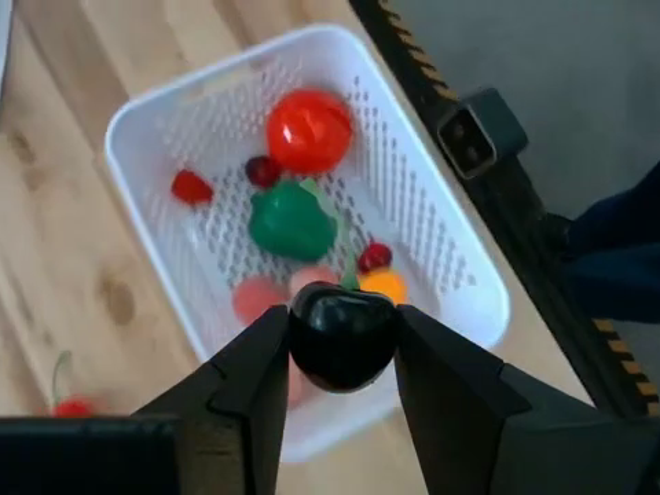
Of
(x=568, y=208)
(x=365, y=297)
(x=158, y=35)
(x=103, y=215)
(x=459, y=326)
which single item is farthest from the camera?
(x=568, y=208)

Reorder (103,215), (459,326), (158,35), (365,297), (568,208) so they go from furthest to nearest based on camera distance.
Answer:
(568,208) > (158,35) > (103,215) > (459,326) > (365,297)

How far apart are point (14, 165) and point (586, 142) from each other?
138.4 cm

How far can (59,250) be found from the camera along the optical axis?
0.943ft

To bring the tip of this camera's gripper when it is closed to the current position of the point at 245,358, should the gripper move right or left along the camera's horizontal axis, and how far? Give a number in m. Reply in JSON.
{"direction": "left", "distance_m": 0.019}

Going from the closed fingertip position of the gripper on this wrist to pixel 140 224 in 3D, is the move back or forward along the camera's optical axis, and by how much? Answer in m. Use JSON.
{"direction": "forward", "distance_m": 0.101}

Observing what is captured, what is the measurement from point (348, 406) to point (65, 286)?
0.655 feet

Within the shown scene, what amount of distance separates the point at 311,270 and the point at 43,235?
0.599 ft

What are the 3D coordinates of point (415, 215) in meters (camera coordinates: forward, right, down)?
(0.273, 0.052, -0.020)

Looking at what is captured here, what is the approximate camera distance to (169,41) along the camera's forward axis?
32.4 cm

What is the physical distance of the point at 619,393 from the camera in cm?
31.6

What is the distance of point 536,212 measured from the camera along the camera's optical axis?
30.2 centimetres

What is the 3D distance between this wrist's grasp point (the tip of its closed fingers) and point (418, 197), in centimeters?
16.6

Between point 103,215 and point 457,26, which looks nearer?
point 103,215

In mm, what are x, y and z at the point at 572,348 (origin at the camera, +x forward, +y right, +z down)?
(318, 170, 71)

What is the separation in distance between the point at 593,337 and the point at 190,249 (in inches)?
11.32

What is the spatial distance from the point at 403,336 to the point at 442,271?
0.187 meters

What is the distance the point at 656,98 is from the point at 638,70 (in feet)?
0.317

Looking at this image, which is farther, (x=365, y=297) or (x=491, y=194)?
(x=491, y=194)

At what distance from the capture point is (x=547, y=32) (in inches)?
52.65

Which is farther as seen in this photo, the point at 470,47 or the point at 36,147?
the point at 470,47

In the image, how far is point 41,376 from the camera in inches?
10.70

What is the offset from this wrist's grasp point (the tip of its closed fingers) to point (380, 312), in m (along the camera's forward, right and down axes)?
(-0.012, 0.006, -0.006)

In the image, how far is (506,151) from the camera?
0.283m

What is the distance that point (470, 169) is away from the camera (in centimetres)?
31.1

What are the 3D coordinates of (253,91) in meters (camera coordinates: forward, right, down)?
(0.262, -0.045, -0.092)

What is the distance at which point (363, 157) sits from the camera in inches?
11.78
